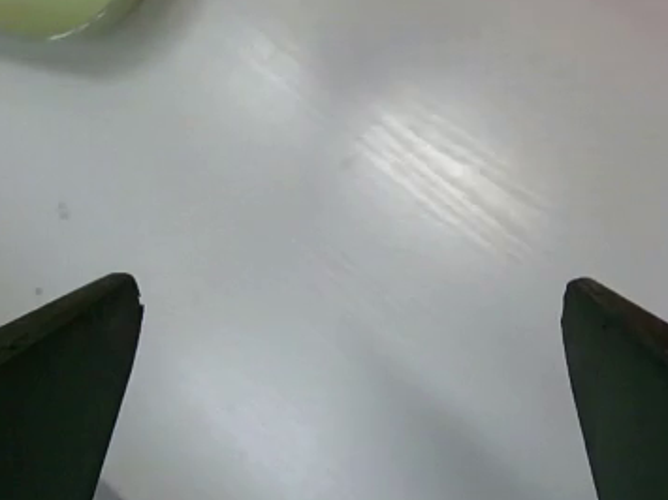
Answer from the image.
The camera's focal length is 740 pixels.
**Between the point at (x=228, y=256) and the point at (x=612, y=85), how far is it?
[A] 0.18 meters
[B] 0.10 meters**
[A] 0.18 meters

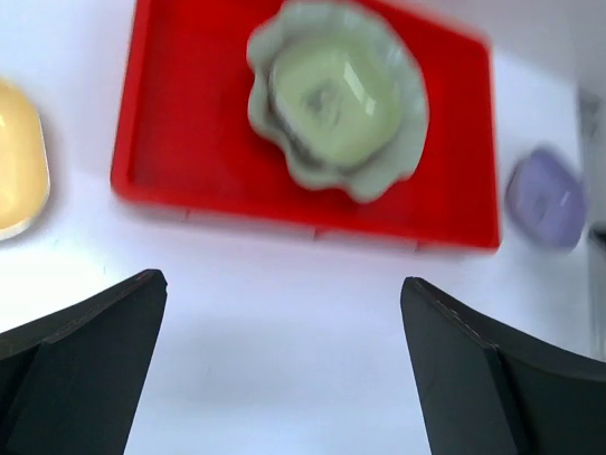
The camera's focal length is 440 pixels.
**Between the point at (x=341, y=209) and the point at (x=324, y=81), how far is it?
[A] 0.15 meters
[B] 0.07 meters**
[A] 0.15 meters

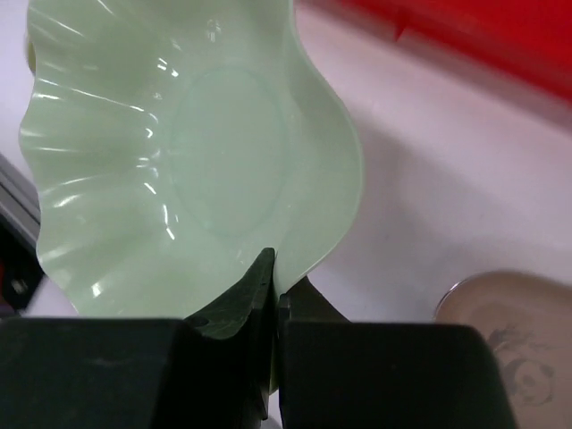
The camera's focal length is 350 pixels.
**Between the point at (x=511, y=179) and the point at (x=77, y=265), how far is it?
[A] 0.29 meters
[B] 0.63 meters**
[A] 0.29 meters

